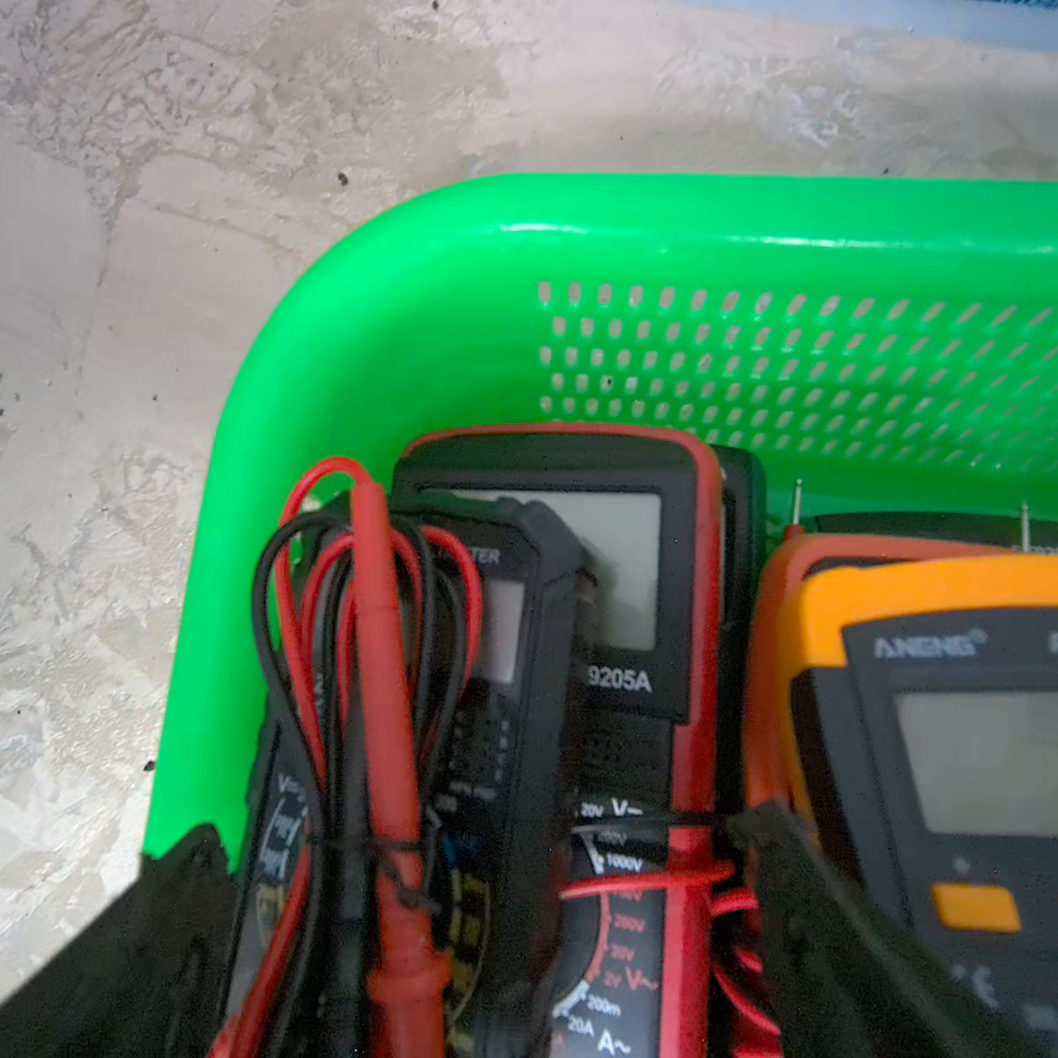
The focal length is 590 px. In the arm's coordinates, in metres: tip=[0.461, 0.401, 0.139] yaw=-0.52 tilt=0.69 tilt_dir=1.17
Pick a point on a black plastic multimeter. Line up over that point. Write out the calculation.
Black plastic multimeter: at (502, 843)
Going straight down, the gripper lands at: (496, 848)
Error right in the picture ≈ 0.001 m
Error up in the picture ≈ 0.000 m
Picture right, in the arm's axes = (cos(yaw), sin(yaw)) = (cos(-0.52), sin(-0.52)) = (0.868, -0.497)
Picture up, in the arm's axes = (-sin(yaw), cos(yaw)) = (0.497, 0.868)
Move = error right * picture right + error up * picture up = 0.001 * (0.868, -0.497) + 0.000 * (0.497, 0.868) = (0.001, 0.000) m
New position = tip + move = (0.461, 0.401) + (0.001, 0.000) = (0.462, 0.401) m
Distance to move = sqrt(0.001^2 + 0.000^2) = 0.001 m
Lined up already (within 0.02 m)? 0.001 < 0.02, so yes
